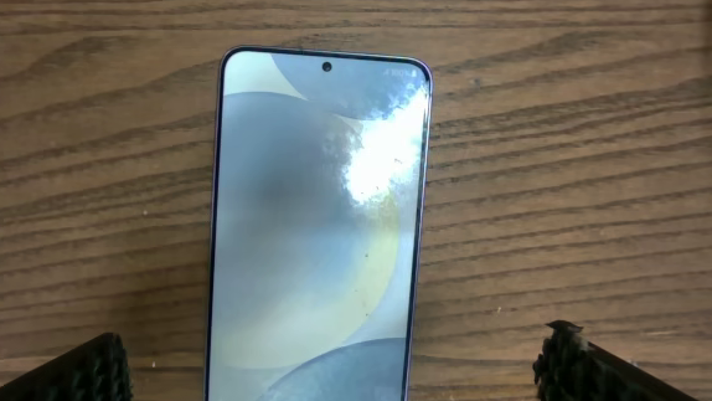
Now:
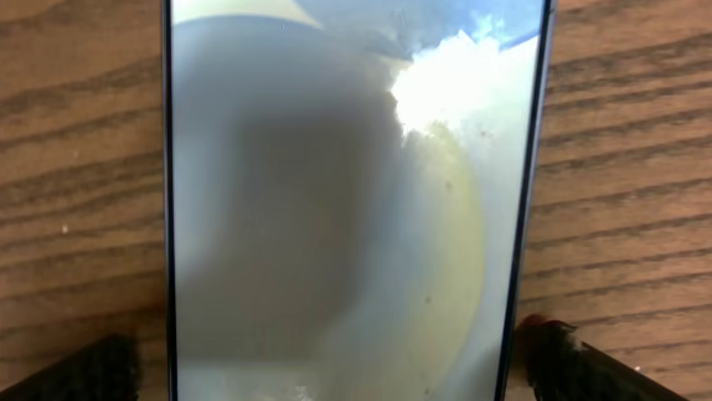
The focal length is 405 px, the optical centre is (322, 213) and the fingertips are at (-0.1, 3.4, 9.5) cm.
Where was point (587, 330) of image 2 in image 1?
[467, 283]
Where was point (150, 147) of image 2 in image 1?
[203, 164]
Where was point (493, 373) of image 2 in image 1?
[405, 306]
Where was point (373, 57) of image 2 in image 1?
[335, 116]
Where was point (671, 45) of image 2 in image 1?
[503, 114]
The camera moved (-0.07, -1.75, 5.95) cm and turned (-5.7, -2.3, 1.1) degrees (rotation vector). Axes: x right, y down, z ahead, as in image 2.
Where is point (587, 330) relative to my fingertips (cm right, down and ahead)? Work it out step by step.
Match in image 1: (467, 283)
Lens distortion: small
With the camera's turn undone = (467, 283) rotated by (5.7, 2.3, -1.1) degrees = (485, 240)
Parallax in x = 485 − 587 = -102 px
Pixels from centre = 485 − 322 = 163 px
Depth = (focal length × move right − pixels from centre × move ahead) / parallax = (405 × (-0.07) − 163 × 5.95) / (-102) = (-28.35 − 969.85) / (-102) = -998.2 / (-102) = 9.8 cm
Right of the camera = (x − centre x) × depth / focal length = (587 − 322) × 9.8 / 405 = 6.4 cm
Down from the camera = (y − centre y) × depth / focal length = (330 − 213) × 9.8 / 405 = 2.8 cm
Offset = (right, down, depth) − fingertips = (6.4, 2.8, 9.8) − (-0.1, 3.4, 9.5) = (6.5, -0.6, 0.3) cm
Would the fingertips close on that exact spot? no
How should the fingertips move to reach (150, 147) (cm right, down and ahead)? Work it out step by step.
Match in image 1: (203, 164)
Lens distortion: small
With the camera's turn undone = (203, 164) rotated by (5.7, 2.3, -1.1) degrees = (217, 125)
Parallax in x = 217 − 150 = 67 px
Pixels from centre = 217 − 322 = -105 px
Depth = (focal length × move right − pixels from centre × move ahead) / parallax = (405 × (-0.07) − (-105) × 5.95) / 67 = (-28.35 − (-624.75)) / 67 = 596.4 / 67 = 8.9 cm
Right of the camera = (x − centre x) × depth / focal length = (150 − 322) × 8.9 / 405 = -3.8 cm
Down from the camera = (y − centre y) × depth / focal length = (147 − 213) × 8.9 / 405 = -1.5 cm
Offset = (right, down, depth) − fingertips = (-3.8, -1.5, 8.9) − (-0.1, 3.4, 9.5) = (-3.7, -4.9, -0.6) cm
Would the fingertips close on that exact spot? no
